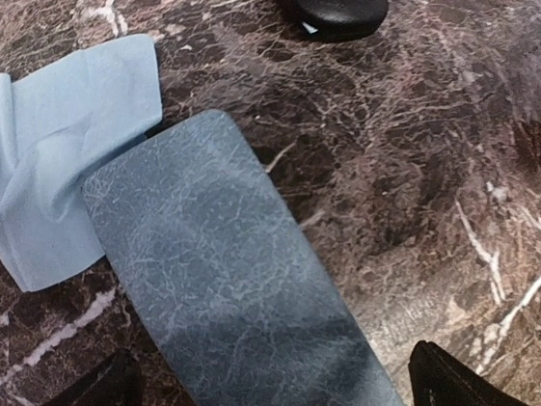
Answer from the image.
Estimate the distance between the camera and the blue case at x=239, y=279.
110 mm

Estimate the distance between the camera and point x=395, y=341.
147 mm

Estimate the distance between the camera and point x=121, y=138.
136 mm

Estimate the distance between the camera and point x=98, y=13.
158 mm

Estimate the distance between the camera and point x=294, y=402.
104 mm

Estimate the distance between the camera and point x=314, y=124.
162 mm

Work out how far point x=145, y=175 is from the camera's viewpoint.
113 mm

